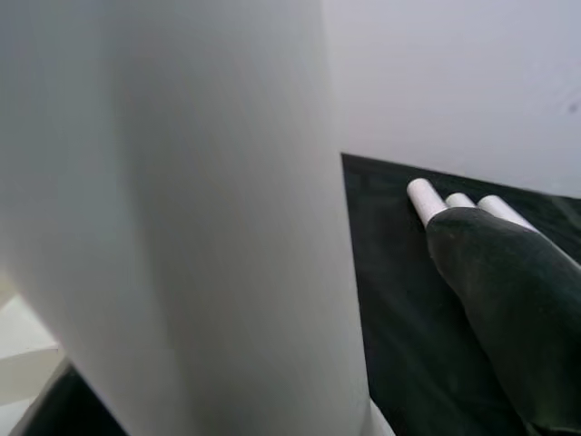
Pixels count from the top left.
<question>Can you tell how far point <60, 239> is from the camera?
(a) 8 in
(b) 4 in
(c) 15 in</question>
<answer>b</answer>
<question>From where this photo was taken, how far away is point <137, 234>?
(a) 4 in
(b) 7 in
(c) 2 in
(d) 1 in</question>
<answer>a</answer>
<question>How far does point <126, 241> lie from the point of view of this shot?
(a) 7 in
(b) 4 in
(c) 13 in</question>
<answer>b</answer>
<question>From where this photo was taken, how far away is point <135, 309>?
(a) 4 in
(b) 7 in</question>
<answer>a</answer>
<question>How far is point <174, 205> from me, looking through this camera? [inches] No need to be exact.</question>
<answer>4 in</answer>
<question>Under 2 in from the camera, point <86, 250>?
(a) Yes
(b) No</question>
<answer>b</answer>
